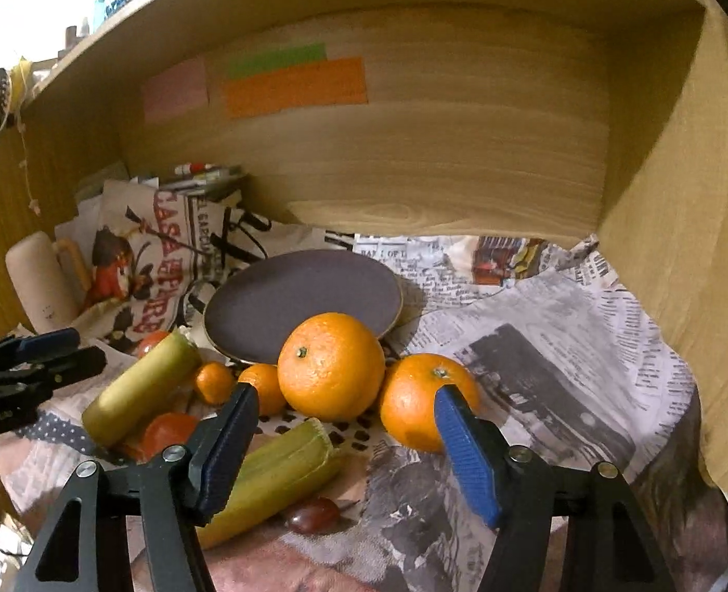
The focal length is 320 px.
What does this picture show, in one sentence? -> It shows robot gripper fingers in front of oranges, other produce and a dark plate on a newspaper-covered surface inside a wooden enclosure.
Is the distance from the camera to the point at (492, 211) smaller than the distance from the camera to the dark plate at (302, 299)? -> nope
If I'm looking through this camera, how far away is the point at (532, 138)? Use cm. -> It's about 32.2 cm away.
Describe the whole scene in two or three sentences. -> A gripper with black and blue fingers reaches into a wooden enclosure whose floor is covered with newspaper and printed cloth or paper. In front of a dark round plate are two large oranges, smaller orange fruits, round red items that look like tomatoes, and thick yellow-green stalk-like pieces. Pink, green and orange paper notes are stuck to the back wall, and a light-coloured mug-like object stands at the left.
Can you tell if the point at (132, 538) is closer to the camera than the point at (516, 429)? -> yep
